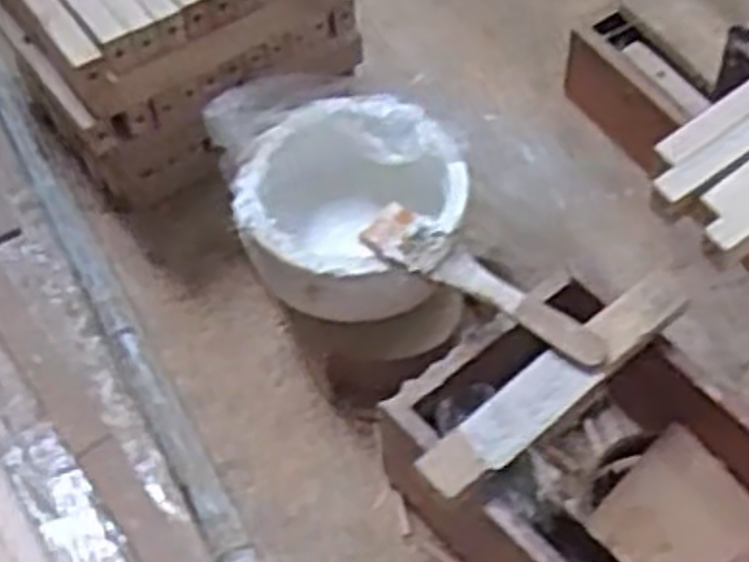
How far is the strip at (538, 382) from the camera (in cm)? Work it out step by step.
Edges: (430, 484), (674, 281)
Real size across the line of sight ≈ 15.9 cm
Size in pixels = √((674 − 430)² + (484 − 281)²) = 317 px
Focal length ≈ 1150 px
Distance = focal length × real size / size in pixels = 1150 × 15.9 / 317 = 57.7 cm
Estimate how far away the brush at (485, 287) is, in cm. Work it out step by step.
Edges: (373, 219), (602, 366)
Real size across the line of sight ≈ 14.1 cm
Size in pixels = √((602 − 373)² + (366 − 219)²) = 272 px
Distance = focal length × real size / size in pixels = 1150 × 14.1 / 272 = 59.6 cm
